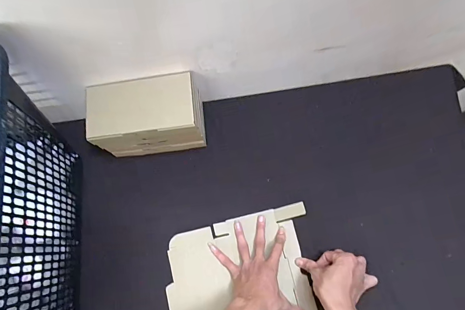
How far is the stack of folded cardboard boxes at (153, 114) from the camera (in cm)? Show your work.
Edges: (85, 127), (203, 109)
True size ≈ 23.8 cm
Size in pixels = √((203 − 85)² + (127 − 109)²) = 119 px
Focal length ≈ 300 px
Depth = focal length × true size / size in pixels = 300 × 23.8 / 119 = 60.0 cm
